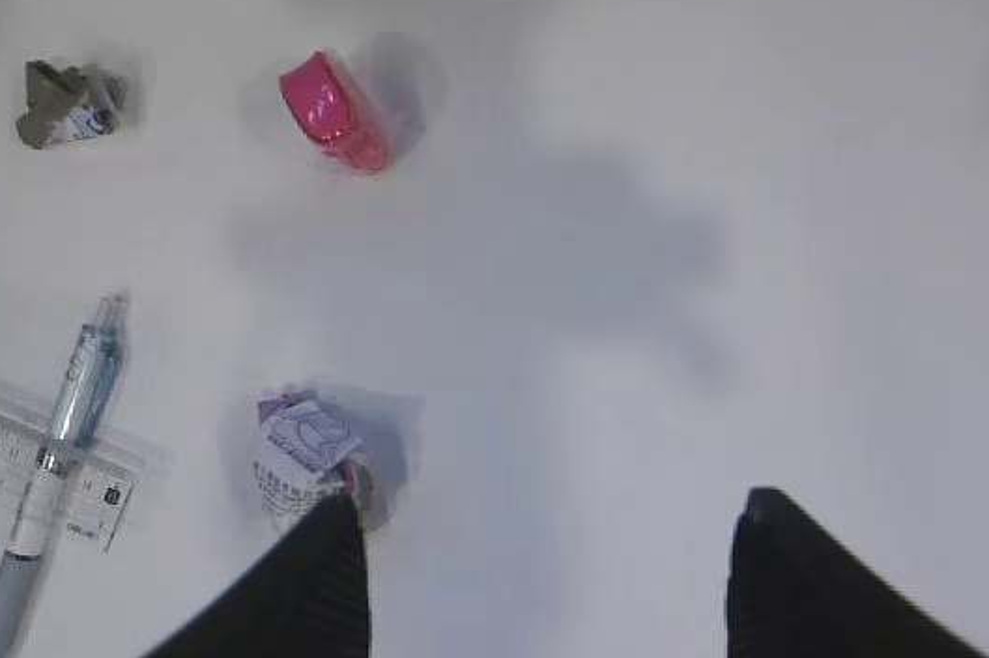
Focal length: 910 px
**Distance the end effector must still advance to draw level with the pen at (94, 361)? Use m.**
0.197 metres

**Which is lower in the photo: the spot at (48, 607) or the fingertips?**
the spot at (48, 607)

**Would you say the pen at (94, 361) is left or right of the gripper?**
left

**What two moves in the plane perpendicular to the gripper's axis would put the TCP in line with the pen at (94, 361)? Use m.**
0.154 metres left, 0.074 metres down

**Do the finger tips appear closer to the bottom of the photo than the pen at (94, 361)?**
yes

